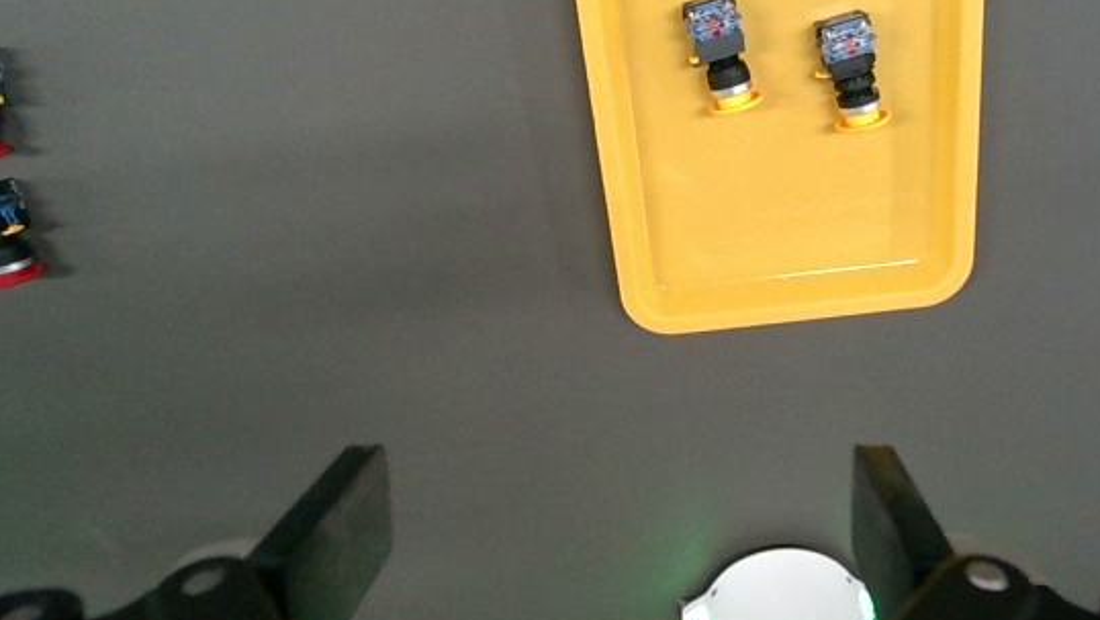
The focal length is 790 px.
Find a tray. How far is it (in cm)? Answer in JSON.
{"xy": [767, 213], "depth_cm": 60.1}
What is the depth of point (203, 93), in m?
0.560
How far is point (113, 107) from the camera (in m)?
0.563
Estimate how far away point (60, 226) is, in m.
0.597
